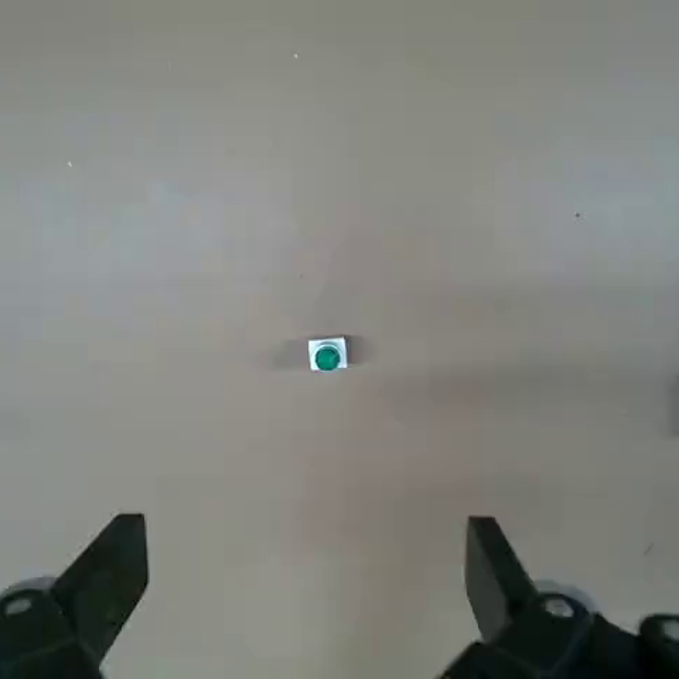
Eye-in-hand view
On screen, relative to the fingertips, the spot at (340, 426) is higher.
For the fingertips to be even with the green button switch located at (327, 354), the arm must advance 38.4 cm.
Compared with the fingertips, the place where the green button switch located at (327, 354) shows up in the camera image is higher.
